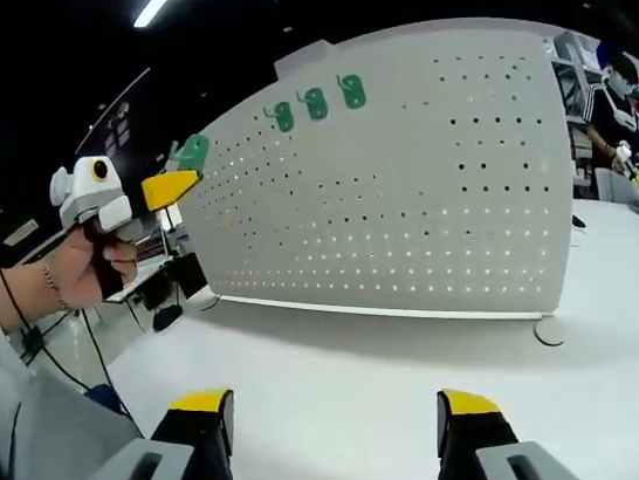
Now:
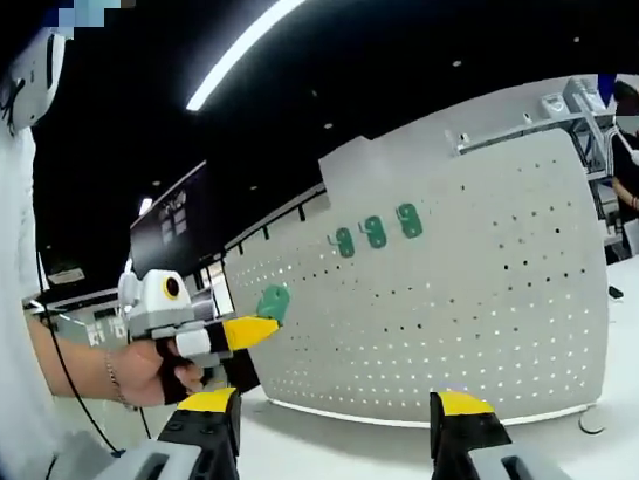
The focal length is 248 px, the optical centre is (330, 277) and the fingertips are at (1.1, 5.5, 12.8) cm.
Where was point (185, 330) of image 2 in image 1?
[108, 203]
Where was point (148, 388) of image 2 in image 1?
[83, 281]
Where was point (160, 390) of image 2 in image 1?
[96, 282]
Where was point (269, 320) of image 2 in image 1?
[189, 171]
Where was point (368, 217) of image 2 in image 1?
[309, 89]
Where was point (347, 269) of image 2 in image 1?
[285, 144]
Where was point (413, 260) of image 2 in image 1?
[356, 131]
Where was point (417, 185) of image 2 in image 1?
[364, 59]
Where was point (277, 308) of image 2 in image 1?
[196, 158]
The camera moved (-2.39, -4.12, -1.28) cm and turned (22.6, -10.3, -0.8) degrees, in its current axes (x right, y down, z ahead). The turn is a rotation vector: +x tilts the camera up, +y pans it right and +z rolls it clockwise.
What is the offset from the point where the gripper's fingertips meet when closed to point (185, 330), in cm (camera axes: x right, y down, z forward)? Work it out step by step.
Match in image 1: (108, 203)
Lens distortion: too large to triangulate
Estimated depth ≈ 20.2 cm
Right of the camera ≈ -13.8 cm
Down from the camera ≈ 5.0 cm
From the fingertips = (right, down, depth) - fingertips = (-13.8, 5.0, 20.2) - (1.1, 5.5, 12.8) = (-14.9, -0.5, 7.4) cm
If I closed now, would that point be between the fingertips? no
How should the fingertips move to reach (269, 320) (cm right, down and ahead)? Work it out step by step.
Match in image 1: (189, 171)
Lens distortion: too large to triangulate
Estimated depth ≈ 21.3 cm
Right of the camera ≈ -5.4 cm
Down from the camera ≈ 3.8 cm
From the fingertips = (right, down, depth) - fingertips = (-5.4, 3.8, 21.3) - (1.1, 5.5, 12.8) = (-6.5, -1.7, 8.5) cm
If I closed now, would that point be between the fingertips? no
